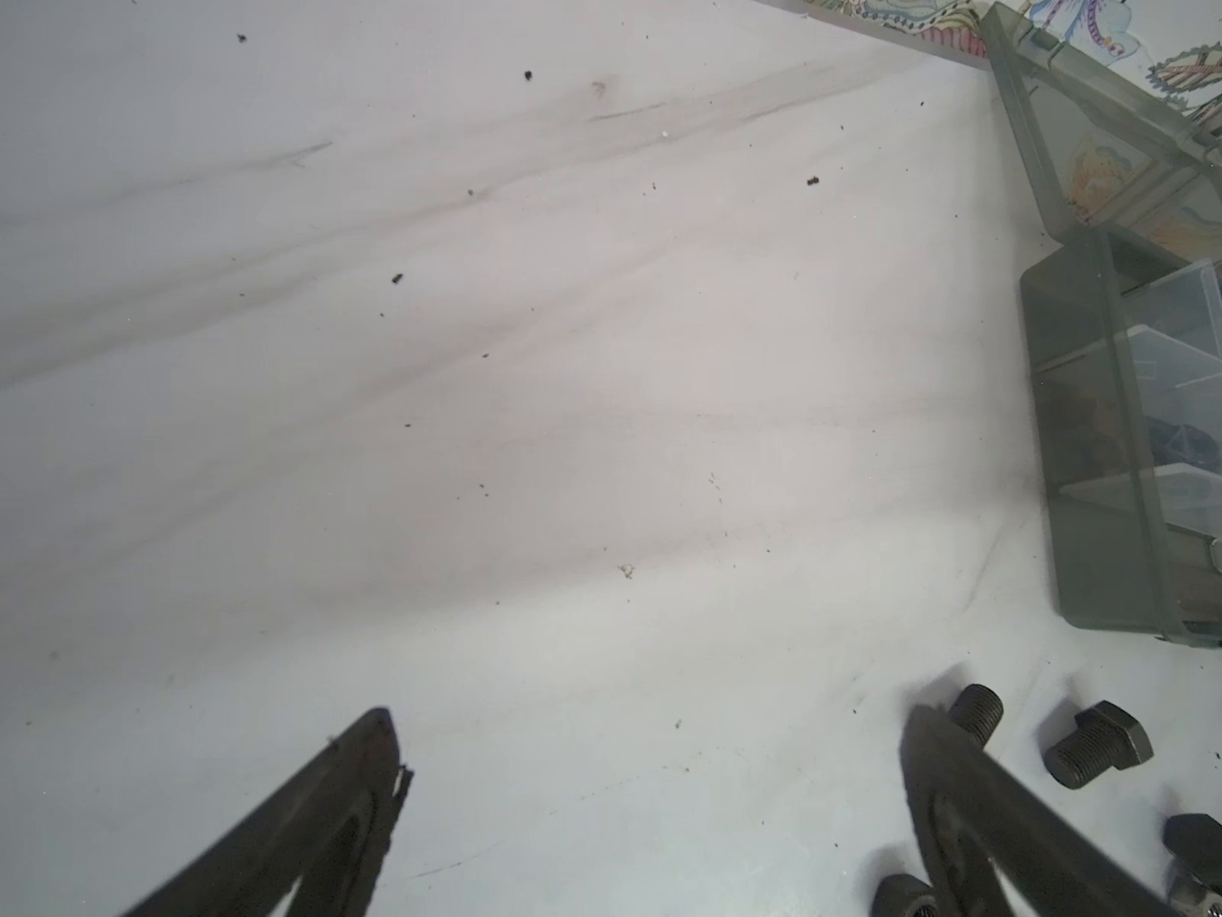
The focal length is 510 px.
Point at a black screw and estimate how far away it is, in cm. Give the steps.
Location: (1110, 740)
Opposite edges: (1045, 763), (1140, 724)
Size in pixels = √((1140 - 1045)² + (763 - 724)²) = 103 px
True size ≈ 4.3 cm
Distance from the camera = focal length × true size / size in pixels = 510 × 4.3 / 103 = 21.3 cm
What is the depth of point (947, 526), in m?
0.24
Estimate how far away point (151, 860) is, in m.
0.13
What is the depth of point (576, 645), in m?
0.17
